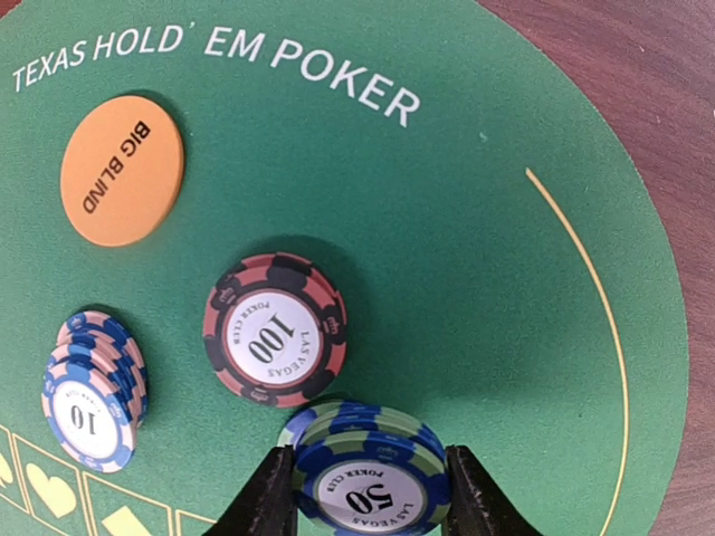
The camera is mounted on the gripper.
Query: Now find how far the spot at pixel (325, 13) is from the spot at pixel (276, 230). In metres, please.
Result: about 0.071m
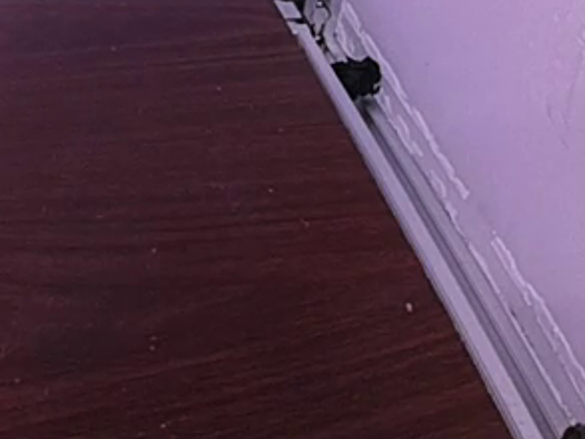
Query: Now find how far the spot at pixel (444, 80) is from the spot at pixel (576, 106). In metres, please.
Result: about 0.098m
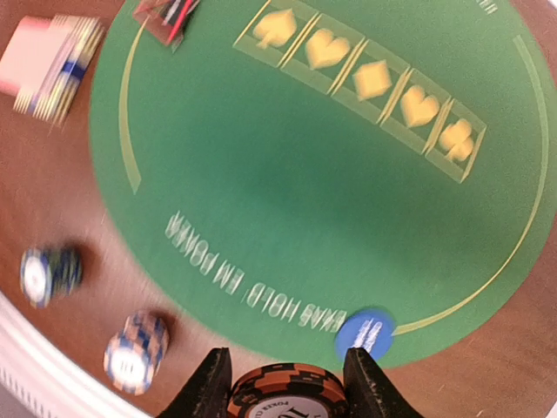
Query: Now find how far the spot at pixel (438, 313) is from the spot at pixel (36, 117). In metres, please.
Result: about 0.415m
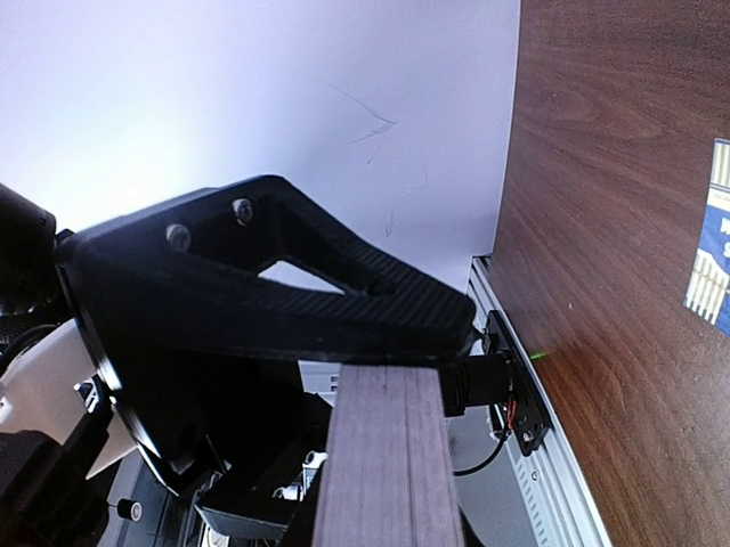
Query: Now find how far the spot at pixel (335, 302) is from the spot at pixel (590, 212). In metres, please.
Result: about 0.287m
